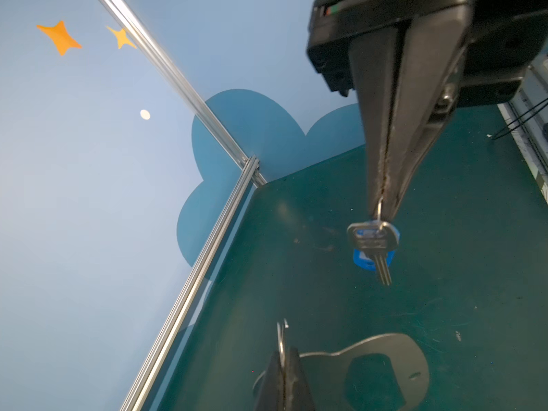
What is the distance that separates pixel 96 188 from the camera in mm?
514

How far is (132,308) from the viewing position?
510mm

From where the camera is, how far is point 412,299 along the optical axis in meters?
0.329

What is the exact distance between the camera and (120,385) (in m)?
0.460

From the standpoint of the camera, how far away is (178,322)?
51.9cm

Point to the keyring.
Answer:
(373,239)

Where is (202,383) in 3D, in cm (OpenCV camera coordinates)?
(-15.0, 34.9, 45.9)

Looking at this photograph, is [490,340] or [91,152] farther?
[91,152]

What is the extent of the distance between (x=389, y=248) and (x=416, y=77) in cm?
6.9

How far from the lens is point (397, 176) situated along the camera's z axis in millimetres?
102

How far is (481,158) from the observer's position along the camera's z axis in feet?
1.361

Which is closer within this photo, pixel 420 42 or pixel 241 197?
pixel 420 42

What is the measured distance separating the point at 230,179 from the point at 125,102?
332 millimetres

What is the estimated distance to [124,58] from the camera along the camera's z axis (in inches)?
24.42

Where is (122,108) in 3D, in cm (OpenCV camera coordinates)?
(-36.4, -21.6, 59.1)

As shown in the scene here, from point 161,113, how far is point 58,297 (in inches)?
18.31

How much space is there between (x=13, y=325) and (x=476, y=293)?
71.4 cm

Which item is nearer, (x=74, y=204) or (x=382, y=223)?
(x=382, y=223)
